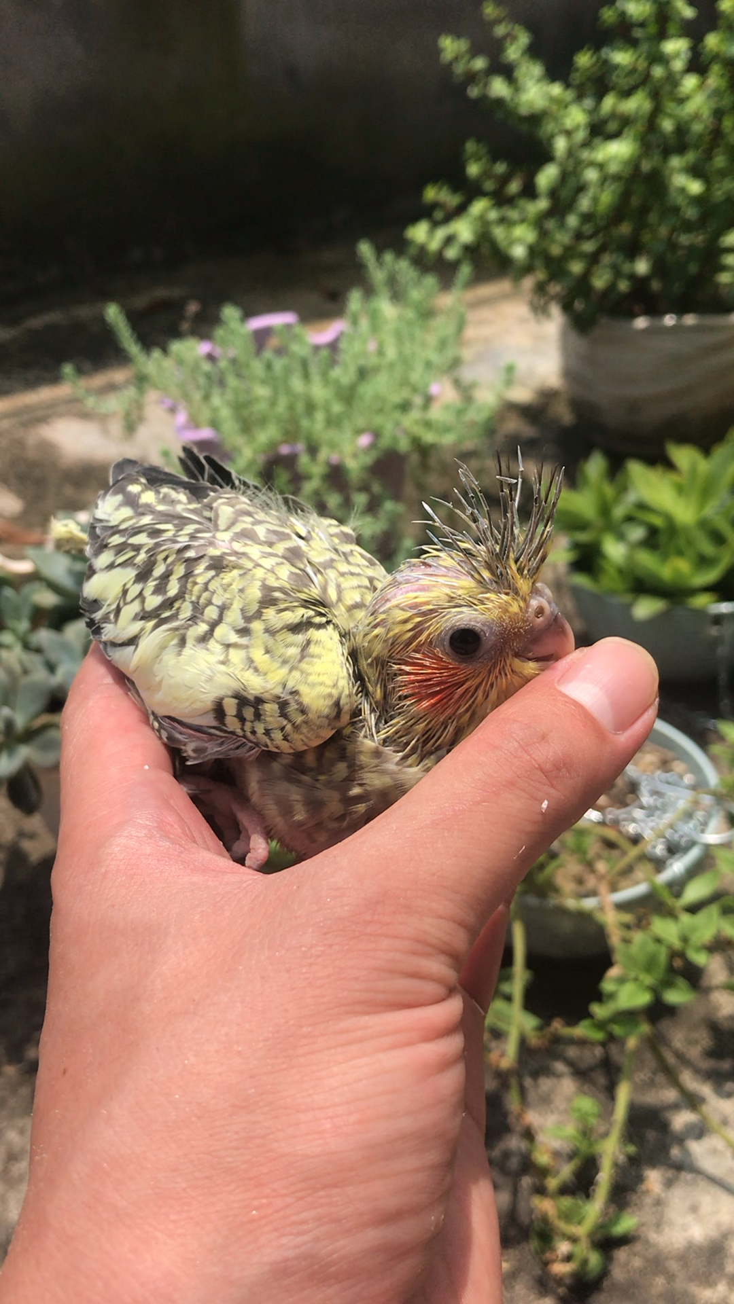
(1) Distance between the potted plant @ 331,398 and the plant pot @ 582,926 please
a: 220 mm b: 326 mm c: 715 mm d: 483 mm
Solution: b
